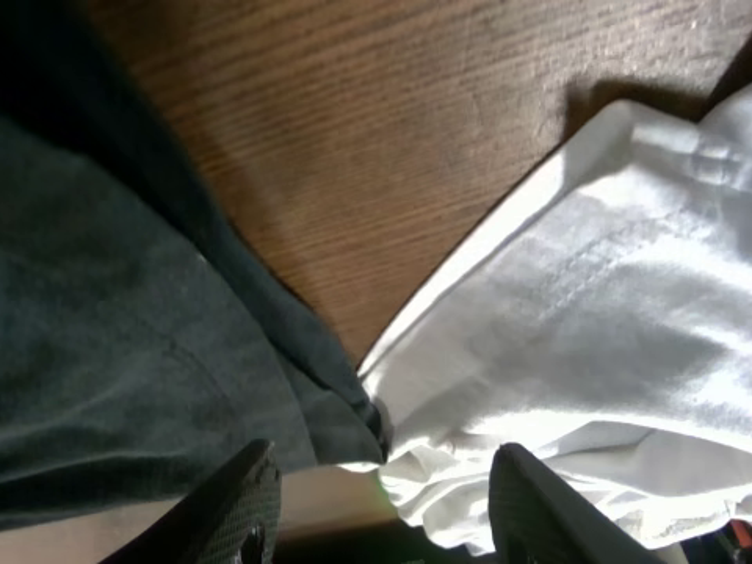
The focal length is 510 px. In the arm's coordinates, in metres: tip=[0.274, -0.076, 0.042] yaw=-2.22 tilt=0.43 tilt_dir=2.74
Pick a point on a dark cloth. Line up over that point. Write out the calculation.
Dark cloth: pixel (108, 350)
Where the gripper would land: (362, 267)
Offset right in the picture ≈ -0.066 m
Offset up in the picture ≈ -0.014 m
Picture right, in the arm's axes = (cos(yaw), sin(yaw)) = (cos(-2.22), sin(-2.22)) = (-0.605, -0.797)
Picture up, in the arm's axes = (-sin(yaw), cos(yaw)) = (0.797, -0.605)
Move = offset right × picture right + offset up × picture up = -0.066 × (-0.605, -0.797) + (-0.014) × (0.797, -0.605) = (0.029, 0.061) m
New position = tip + move = (0.274, -0.076) + (0.029, 0.061) = (0.303, -0.015) m
Length of the move = √(0.029² + 0.061²) = 0.068 m
Already lined up (within 0.02 m)? 0.068 ≥ 0.02, so no
